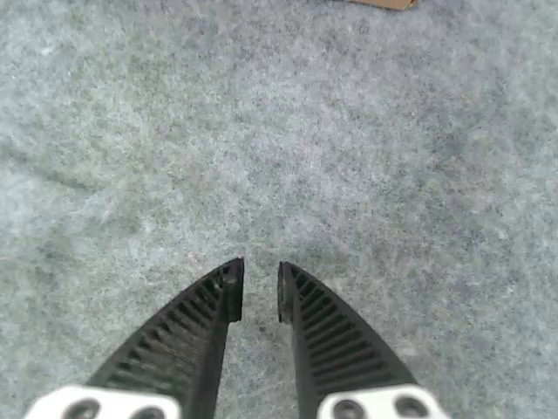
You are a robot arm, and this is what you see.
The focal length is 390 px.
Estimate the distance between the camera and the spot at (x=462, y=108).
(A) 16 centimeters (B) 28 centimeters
A

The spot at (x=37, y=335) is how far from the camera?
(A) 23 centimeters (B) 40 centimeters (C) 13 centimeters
C

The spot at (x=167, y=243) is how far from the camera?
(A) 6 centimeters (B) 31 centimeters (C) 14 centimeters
C

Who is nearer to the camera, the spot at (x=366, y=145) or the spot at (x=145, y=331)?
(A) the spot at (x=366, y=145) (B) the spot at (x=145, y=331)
B

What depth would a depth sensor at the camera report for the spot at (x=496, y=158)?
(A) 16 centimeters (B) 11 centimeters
A

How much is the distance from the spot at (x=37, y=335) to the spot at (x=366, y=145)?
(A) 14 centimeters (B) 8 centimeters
A

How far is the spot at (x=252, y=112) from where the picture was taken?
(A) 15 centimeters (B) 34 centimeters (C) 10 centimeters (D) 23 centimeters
A

